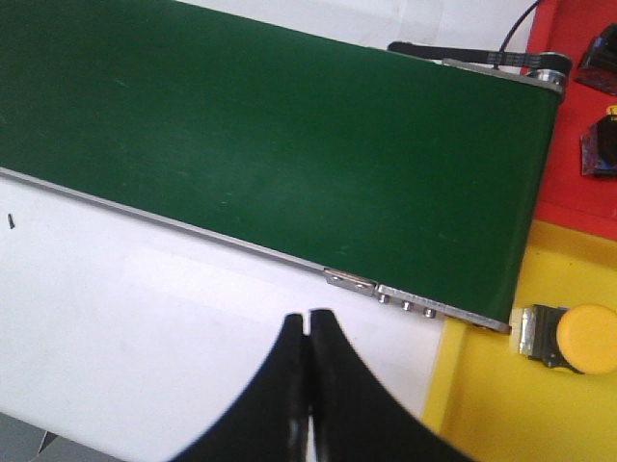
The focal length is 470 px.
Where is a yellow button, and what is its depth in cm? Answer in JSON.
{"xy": [588, 326], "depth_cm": 25.6}
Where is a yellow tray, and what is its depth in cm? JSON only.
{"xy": [504, 408], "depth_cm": 32.1}
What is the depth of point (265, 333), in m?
0.352
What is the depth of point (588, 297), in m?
0.332
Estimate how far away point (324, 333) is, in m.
0.099
